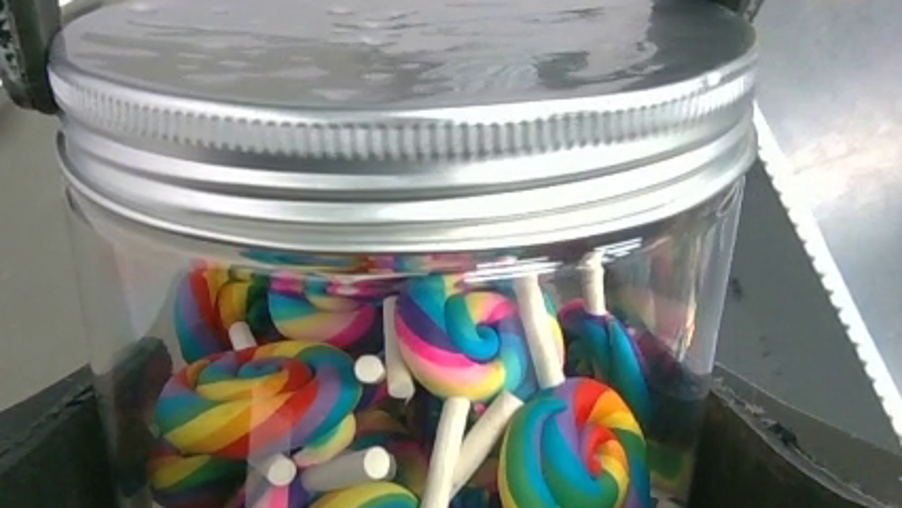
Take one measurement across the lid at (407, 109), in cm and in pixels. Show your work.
True size ≈ 6.8 cm
Endpoints: (65, 118), (751, 100)
Size in pixels = sqrt((751 - 65)^2 + (118 - 100)^2) = 686 px
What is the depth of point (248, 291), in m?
0.077
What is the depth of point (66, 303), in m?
0.416
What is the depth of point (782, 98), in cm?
53.1
